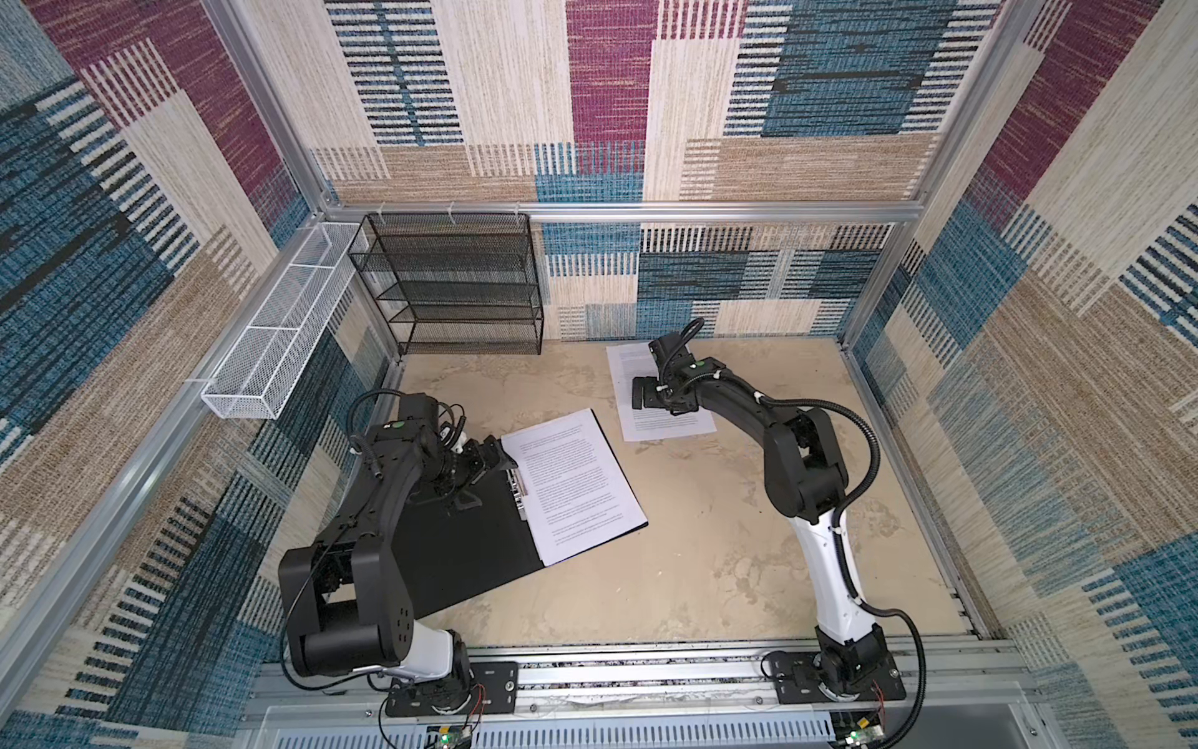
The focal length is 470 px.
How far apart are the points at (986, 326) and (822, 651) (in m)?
0.61
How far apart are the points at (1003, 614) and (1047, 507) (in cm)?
22.4
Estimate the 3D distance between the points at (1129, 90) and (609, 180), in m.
0.73
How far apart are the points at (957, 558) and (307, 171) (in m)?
1.43
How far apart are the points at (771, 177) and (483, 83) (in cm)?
56.0
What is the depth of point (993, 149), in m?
0.80
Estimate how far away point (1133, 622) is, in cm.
60.4
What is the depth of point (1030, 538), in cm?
74.4
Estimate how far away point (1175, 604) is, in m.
0.56
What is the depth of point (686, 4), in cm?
71.2
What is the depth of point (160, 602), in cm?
60.7
